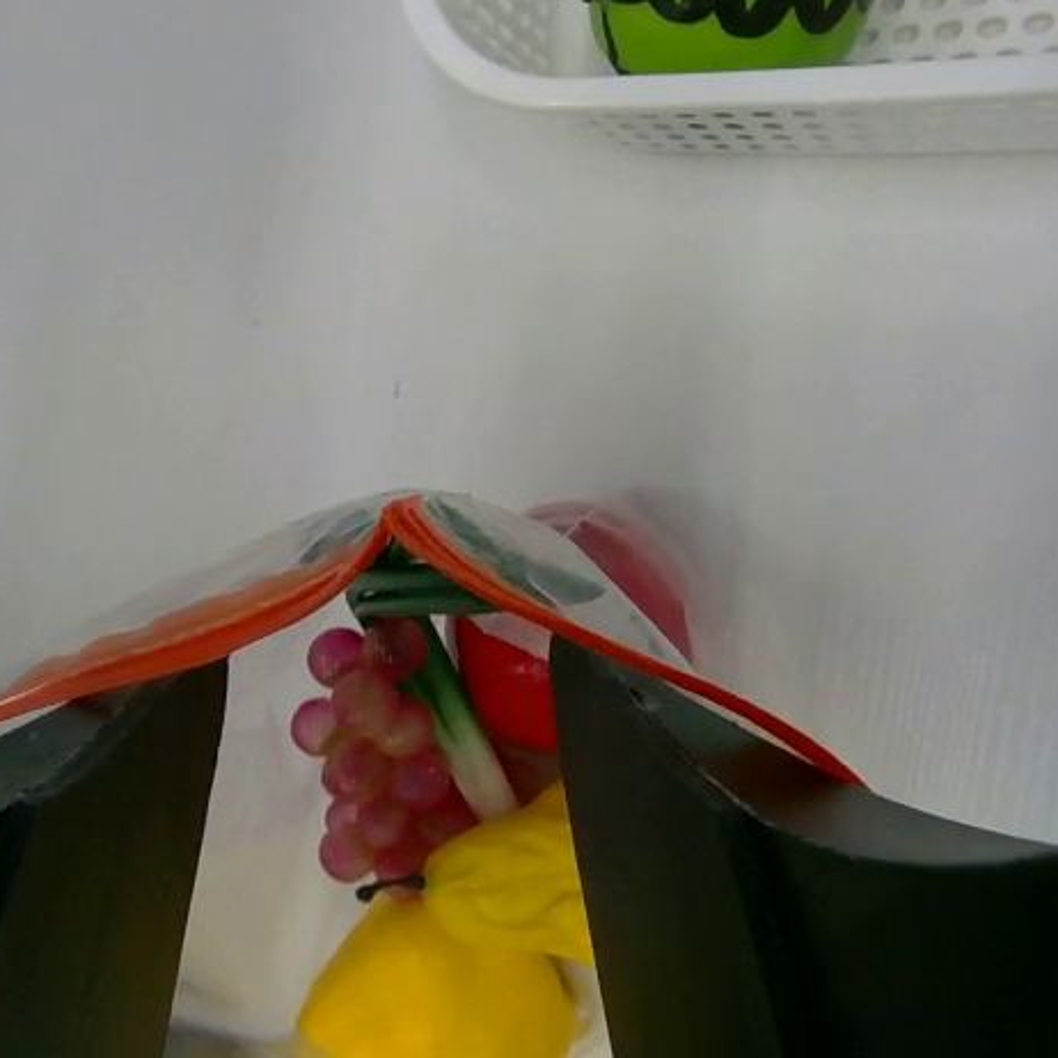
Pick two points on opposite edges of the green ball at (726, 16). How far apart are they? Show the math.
Physical span ≈ 7.7 cm
Edge pixels: (591, 16), (866, 16)
Span in pixels = 866 − 591 = 275 px
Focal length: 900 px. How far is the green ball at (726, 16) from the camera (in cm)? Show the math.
Depth = focal length × physical span ÷ span in pixels = 900 × 7.7 ÷ 275 = 25.2 cm
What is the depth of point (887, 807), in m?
0.078
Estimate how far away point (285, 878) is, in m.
0.381
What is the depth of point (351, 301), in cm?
39.0
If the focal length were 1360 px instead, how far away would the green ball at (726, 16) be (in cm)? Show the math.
Depth = focal length × physical span ÷ span in pixels = 1360 × 7.7 ÷ 275 = 38.1 cm
